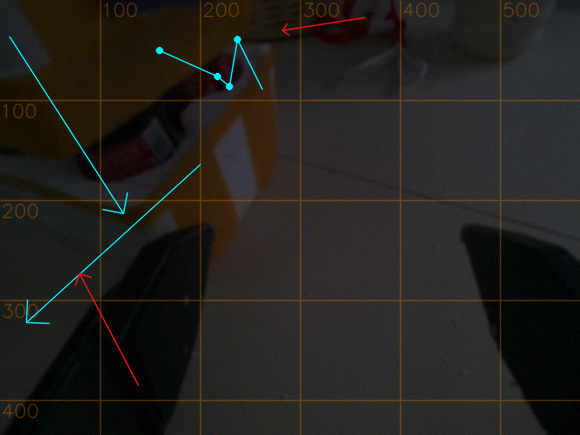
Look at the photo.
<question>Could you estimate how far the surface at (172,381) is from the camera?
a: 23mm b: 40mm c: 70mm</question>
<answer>c</answer>
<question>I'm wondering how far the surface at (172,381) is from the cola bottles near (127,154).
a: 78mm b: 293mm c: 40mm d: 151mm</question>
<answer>d</answer>
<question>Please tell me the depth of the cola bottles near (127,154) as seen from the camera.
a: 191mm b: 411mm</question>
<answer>a</answer>
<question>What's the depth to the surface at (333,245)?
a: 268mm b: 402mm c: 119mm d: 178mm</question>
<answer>a</answer>
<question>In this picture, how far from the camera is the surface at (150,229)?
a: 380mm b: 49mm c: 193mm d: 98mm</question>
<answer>c</answer>
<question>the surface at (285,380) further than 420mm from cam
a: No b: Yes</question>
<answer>a</answer>
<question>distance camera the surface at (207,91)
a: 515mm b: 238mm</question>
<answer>b</answer>
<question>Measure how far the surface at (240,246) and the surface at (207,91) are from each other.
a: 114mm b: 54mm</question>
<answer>a</answer>
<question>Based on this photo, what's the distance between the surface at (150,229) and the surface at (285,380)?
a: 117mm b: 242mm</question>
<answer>a</answer>
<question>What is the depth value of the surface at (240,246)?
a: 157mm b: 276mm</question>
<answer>b</answer>
